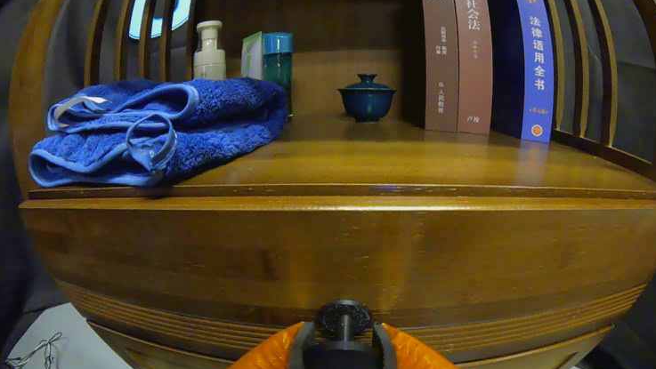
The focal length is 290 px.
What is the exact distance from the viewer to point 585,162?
0.556ft

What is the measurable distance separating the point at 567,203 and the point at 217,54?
41.4 centimetres

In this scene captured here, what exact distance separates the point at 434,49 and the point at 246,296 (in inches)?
11.88

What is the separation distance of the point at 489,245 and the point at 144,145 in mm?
170

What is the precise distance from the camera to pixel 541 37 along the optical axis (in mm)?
215

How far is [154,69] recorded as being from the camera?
334mm

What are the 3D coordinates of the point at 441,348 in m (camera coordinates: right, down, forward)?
(0.061, 0.100, 0.124)

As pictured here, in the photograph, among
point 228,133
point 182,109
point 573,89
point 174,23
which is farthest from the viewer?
point 174,23

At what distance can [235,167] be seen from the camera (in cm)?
16.2

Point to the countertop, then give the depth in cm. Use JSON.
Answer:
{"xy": [411, 163], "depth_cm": 15.6}

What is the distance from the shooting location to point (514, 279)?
112 millimetres

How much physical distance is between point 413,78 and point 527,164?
0.33 metres

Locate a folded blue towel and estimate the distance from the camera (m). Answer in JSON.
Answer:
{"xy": [157, 131], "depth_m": 0.137}

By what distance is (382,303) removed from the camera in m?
0.12

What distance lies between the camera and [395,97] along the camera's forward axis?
1.453 feet

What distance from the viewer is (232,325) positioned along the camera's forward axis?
135mm

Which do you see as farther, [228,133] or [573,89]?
[573,89]

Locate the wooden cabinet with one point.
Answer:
[37,104]

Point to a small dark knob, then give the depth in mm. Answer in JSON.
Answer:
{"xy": [343, 319], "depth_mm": 118}

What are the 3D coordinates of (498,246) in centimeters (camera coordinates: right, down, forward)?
(7.4, 2.9, 10.8)

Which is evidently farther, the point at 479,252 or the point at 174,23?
the point at 174,23

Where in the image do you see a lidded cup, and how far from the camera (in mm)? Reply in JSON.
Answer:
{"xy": [367, 97], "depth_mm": 334}
